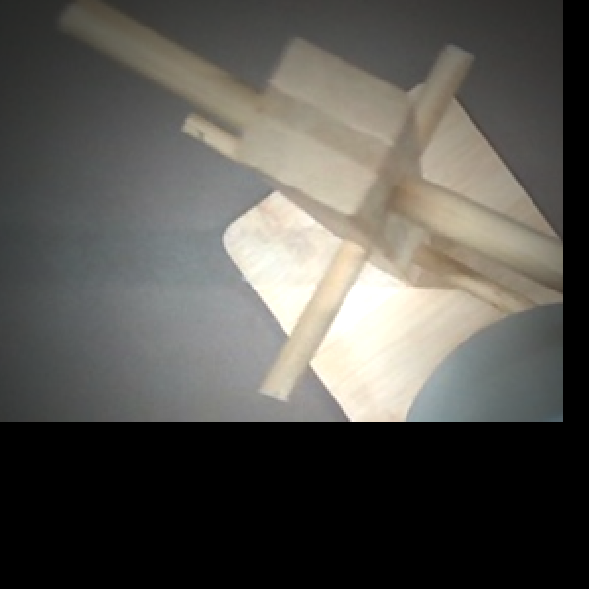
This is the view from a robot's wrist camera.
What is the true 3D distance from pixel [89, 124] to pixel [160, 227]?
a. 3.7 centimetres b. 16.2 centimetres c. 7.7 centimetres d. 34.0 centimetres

c. 7.7 centimetres

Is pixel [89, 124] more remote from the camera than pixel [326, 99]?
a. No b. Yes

b. Yes

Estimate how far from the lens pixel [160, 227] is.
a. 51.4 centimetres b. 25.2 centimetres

a. 51.4 centimetres

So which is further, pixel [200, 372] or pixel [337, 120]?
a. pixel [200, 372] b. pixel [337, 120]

a. pixel [200, 372]

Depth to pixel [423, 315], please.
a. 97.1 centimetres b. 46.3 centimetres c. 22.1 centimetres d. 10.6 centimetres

b. 46.3 centimetres

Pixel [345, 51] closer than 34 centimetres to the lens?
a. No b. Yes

a. No

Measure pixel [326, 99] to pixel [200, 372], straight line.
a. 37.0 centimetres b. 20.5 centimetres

a. 37.0 centimetres

